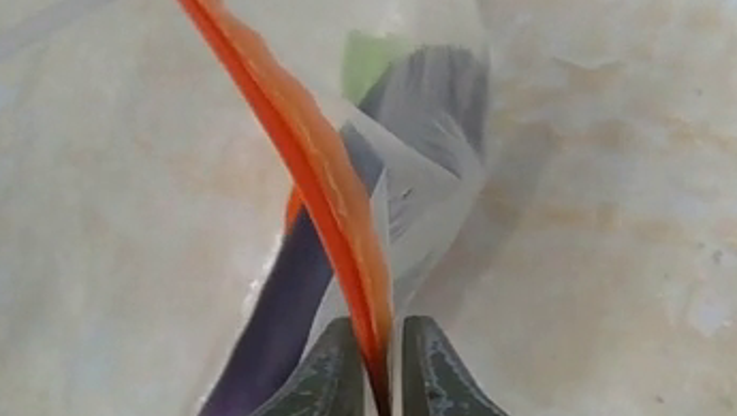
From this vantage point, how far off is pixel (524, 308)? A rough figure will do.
35 cm
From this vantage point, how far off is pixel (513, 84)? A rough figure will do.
37 cm
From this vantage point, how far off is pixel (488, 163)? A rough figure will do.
36 cm
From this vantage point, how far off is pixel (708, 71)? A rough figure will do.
34 cm
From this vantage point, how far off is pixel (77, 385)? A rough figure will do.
42 cm
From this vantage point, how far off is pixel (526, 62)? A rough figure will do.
37 cm
